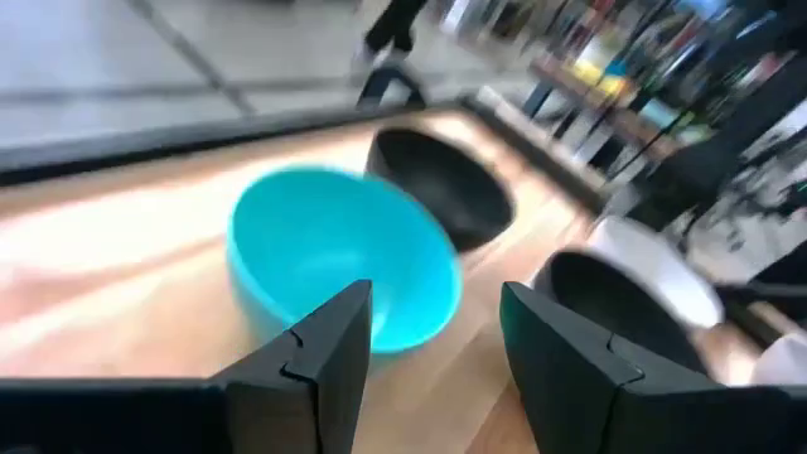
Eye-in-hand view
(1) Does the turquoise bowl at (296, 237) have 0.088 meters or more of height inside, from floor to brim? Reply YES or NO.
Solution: NO
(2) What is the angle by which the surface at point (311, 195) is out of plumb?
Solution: 21 degrees
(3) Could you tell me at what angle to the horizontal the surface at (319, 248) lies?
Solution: 38 degrees
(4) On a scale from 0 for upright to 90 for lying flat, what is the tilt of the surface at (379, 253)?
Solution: 27 degrees
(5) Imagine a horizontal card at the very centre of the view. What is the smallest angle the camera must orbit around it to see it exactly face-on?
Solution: 54 degrees
